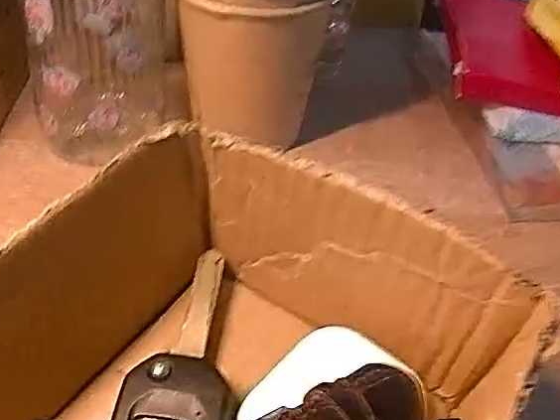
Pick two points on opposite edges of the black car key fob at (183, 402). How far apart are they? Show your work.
Physical span ≈ 3.5 cm
Opposite edges: (122, 383), (232, 418)
Span in pixels = √((232 − 122)² + (418 − 383)²) = 115 px
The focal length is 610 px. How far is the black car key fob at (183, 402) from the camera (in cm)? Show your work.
Depth = focal length × physical span / span in pixels = 610 × 3.5 / 115 = 18.6 cm
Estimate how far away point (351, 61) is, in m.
0.342
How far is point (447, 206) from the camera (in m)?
0.268
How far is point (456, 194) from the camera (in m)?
0.273
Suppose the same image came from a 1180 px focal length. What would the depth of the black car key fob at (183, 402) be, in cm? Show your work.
Depth = focal length × physical span / span in pixels = 1180 × 3.5 / 115 = 35.9 cm
